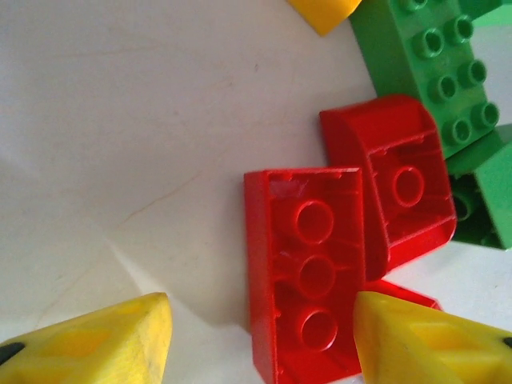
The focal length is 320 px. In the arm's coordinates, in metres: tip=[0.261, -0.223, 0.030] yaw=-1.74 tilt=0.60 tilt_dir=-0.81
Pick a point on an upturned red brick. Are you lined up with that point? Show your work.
Upturned red brick: at (303, 264)
Spot straight below the gripper: (261, 308)
Offset right in the picture ≈ 0.010 m
Offset up in the picture ≈ 0.014 m
Picture right, in the arm's axes = (cos(yaw), sin(yaw)) = (cos(-1.74), sin(-1.74)) = (-0.168, -0.986)
Picture up, in the arm's axes = (-sin(yaw), cos(yaw)) = (0.986, -0.168)
Move = offset right × picture right + offset up × picture up = 0.010 × (-0.168, -0.986) + 0.014 × (0.986, -0.168) = (0.012, -0.012) m
Goal = tip + move = (0.261, -0.223) + (0.012, -0.012) = (0.273, -0.235) m
Length of the move = √(0.012² + (-0.012)²) = 0.017 m
Lined up (within 0.02 m)? 0.017 < 0.02, so yes
